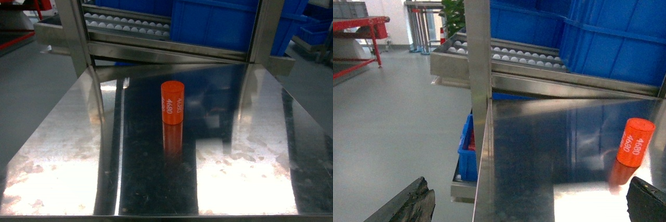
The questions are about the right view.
<question>What's the camera's distance to the capacitor seen at <635, 142> in cm? No need to be exact.</question>
<answer>42 centimetres</answer>
<question>what length is the capacitor seen at <635, 142>
Give it in cm. No need to be exact.</question>
<answer>9 centimetres</answer>
